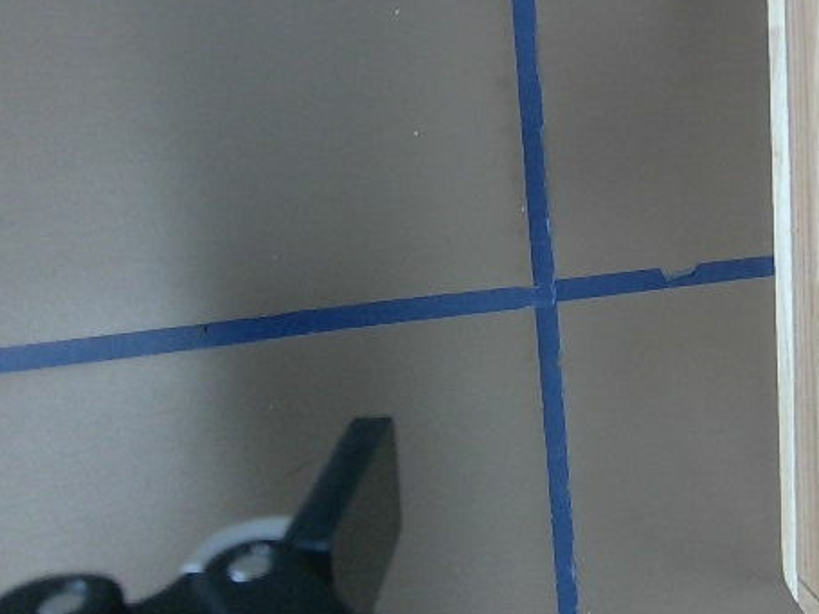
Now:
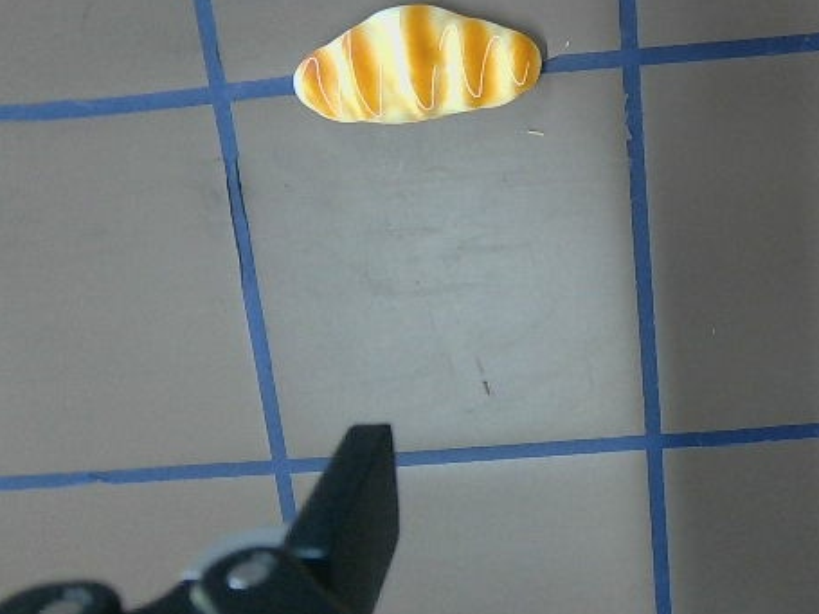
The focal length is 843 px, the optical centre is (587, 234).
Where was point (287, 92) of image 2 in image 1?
out of view
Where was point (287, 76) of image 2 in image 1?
out of view
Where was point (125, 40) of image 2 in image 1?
out of view
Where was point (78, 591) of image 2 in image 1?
on the gripper
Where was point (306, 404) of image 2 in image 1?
out of view
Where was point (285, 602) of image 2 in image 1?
on the gripper
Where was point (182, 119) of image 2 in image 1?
out of view
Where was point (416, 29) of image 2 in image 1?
out of view
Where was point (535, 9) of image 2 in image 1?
out of view
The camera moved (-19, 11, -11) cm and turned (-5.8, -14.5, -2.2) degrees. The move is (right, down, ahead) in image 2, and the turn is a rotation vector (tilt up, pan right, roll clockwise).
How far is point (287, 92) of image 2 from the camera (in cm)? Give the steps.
In image 1: out of view, so can't triangulate
Depth by eye ≈ 49.3 cm
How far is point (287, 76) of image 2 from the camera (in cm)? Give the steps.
In image 1: out of view, so can't triangulate
Depth by eye ≈ 49.1 cm
